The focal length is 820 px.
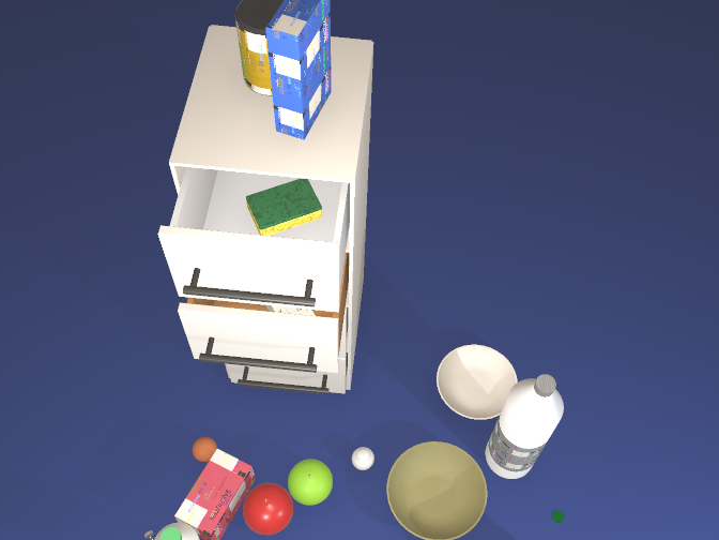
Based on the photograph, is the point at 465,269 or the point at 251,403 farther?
the point at 465,269

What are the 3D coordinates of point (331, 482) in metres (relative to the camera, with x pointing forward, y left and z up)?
(1.388, 0.048, -0.358)

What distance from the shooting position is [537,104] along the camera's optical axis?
1920 millimetres

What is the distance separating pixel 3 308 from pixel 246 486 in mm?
611

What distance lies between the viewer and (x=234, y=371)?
1.48m

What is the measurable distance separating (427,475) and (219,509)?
1.186ft

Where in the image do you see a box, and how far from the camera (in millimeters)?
(300, 63), 921 millimeters

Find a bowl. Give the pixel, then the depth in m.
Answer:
(437,491), 1.427 m

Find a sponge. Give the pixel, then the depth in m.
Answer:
[284, 207], 1.131 m

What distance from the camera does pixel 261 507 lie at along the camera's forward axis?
1.34 metres

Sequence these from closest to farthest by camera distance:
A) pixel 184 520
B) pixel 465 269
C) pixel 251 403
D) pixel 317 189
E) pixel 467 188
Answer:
pixel 317 189, pixel 184 520, pixel 251 403, pixel 465 269, pixel 467 188

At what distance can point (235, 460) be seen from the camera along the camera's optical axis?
4.525 ft

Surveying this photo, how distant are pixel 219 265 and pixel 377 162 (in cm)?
86.8

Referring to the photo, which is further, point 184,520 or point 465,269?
point 465,269

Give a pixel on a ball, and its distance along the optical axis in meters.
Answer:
(203, 449), 1.422 meters

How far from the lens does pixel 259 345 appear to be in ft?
3.77

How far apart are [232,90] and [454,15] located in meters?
1.16

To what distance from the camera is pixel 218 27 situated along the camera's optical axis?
1.13 metres

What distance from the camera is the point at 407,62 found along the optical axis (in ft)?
6.50

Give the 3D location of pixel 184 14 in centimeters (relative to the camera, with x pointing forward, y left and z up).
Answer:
(205.3, 43.3, 63.2)

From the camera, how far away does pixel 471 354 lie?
155.3cm
